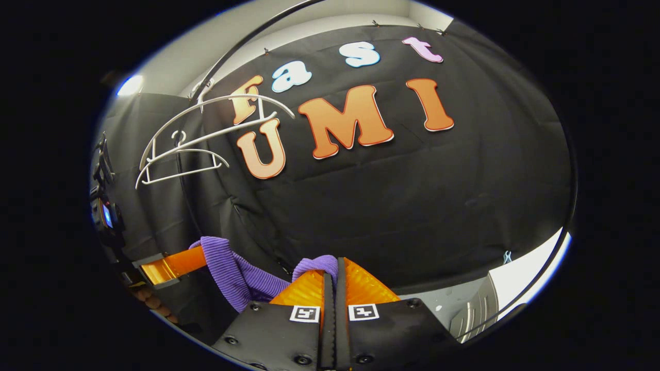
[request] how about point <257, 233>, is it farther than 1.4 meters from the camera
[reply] nope
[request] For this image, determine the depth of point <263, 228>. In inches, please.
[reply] roughly 40.2 inches
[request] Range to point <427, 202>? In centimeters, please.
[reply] roughly 70.8 centimeters
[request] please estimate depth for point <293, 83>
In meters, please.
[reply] roughly 0.718 meters
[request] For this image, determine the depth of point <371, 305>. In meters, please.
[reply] roughly 0.066 meters
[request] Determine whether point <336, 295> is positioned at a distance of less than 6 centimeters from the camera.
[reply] nope
